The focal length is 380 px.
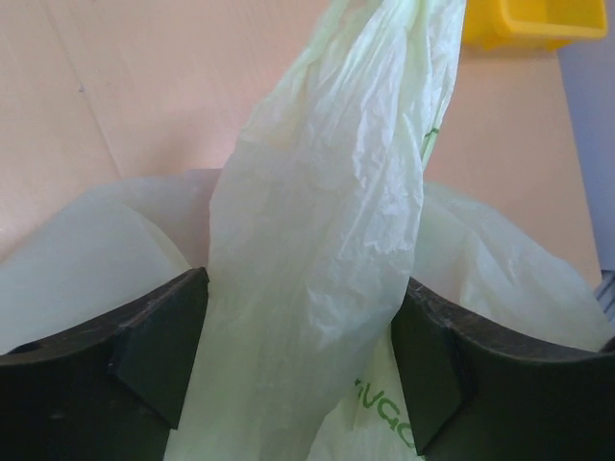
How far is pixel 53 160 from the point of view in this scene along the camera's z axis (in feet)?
0.650

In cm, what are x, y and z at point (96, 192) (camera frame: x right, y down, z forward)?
(-12.0, -2.4, 20.9)

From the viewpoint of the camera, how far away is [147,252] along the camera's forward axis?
0.222 m

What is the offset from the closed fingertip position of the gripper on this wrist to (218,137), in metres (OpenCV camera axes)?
(-0.055, -0.081, 0.099)

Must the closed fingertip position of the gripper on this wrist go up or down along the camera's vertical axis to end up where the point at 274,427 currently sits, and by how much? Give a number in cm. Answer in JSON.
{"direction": "down", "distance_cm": 4.6}

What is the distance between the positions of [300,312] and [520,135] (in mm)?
452

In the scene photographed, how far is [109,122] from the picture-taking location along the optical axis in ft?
0.699

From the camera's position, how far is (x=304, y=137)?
0.115 m

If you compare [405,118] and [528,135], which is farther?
[528,135]

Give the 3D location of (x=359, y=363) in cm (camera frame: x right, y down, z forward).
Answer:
(1.6, 4.0, 11.9)

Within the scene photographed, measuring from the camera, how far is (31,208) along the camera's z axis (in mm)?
193

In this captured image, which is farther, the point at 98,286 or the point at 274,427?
the point at 98,286

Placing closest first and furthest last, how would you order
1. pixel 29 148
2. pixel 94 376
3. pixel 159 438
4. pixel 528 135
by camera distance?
pixel 94 376, pixel 159 438, pixel 29 148, pixel 528 135

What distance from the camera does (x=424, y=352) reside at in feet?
0.337

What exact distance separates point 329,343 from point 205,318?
0.056 m

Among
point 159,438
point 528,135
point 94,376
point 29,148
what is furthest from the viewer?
point 528,135

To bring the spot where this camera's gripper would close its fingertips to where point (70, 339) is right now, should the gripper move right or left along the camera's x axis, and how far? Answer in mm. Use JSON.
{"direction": "left", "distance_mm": 46}

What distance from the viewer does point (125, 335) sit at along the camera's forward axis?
0.280 ft

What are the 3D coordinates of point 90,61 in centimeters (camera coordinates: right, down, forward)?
(-12.3, -9.8, 20.9)

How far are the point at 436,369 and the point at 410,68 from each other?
85mm

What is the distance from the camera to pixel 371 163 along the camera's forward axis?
0.366 feet

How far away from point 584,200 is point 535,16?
26.8 centimetres

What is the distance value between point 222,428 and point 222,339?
31 mm

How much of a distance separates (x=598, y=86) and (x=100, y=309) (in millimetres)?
648

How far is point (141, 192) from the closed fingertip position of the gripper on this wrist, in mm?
126

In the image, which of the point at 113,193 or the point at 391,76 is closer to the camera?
the point at 391,76

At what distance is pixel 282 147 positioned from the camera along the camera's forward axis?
121mm
